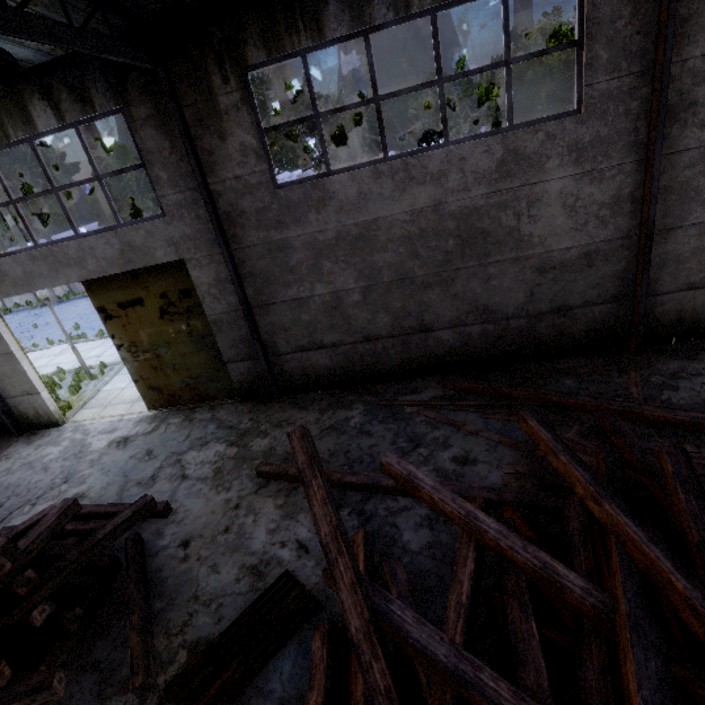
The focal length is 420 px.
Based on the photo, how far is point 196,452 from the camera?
9.30 metres

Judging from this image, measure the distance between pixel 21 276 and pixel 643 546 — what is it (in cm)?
1233

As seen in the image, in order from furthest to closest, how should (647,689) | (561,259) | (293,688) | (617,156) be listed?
(561,259)
(617,156)
(293,688)
(647,689)

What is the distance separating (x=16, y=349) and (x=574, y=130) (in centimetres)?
1363

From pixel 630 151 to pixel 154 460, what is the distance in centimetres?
1123

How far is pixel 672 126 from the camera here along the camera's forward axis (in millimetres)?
7350

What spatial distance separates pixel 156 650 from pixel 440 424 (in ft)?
19.2

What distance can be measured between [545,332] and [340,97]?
24.1m

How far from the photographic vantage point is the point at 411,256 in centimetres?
868

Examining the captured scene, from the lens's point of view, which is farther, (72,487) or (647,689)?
(72,487)

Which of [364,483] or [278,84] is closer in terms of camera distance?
[364,483]

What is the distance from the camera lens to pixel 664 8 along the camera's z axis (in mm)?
6517

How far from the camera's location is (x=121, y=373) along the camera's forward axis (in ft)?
47.3

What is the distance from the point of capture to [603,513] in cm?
467

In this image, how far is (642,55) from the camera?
690cm

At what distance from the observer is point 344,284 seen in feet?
29.7

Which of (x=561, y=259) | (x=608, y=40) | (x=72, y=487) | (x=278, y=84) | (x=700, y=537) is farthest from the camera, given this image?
(x=278, y=84)

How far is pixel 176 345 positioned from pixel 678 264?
36.0 feet

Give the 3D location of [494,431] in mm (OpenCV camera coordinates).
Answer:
(2613, 1458, 8002)

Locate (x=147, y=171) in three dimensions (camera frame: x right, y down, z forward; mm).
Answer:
(-4154, -3669, 8213)

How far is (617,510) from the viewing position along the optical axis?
14.9ft

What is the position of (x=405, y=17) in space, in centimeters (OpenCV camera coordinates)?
(84, -547, 684)

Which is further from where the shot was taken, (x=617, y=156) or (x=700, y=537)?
(x=617, y=156)
